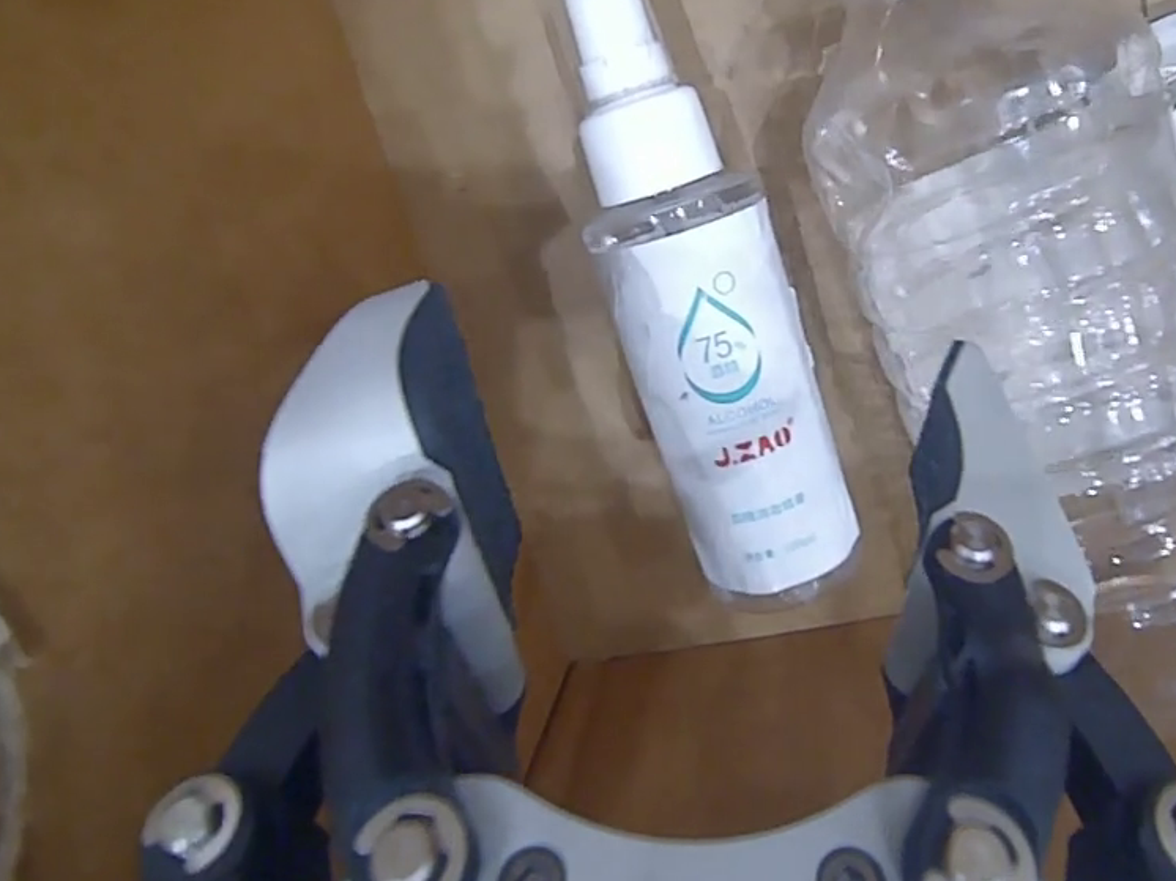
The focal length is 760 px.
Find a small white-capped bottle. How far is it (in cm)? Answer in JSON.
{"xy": [681, 243], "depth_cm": 14.3}
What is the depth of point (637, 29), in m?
0.14
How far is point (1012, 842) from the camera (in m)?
0.06
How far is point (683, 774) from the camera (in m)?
0.18
